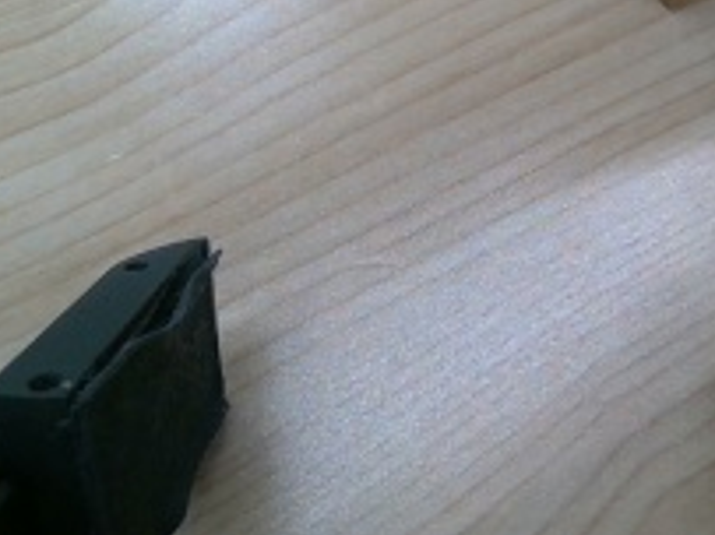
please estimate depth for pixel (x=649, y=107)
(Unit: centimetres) 12.4 cm
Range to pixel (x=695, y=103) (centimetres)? 12.3 cm
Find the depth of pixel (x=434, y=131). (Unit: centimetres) 12.4 cm
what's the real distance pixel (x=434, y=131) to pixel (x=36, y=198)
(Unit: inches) 2.5 in
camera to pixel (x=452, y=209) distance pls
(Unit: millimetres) 118 mm
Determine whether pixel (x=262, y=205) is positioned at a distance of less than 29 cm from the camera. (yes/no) Yes
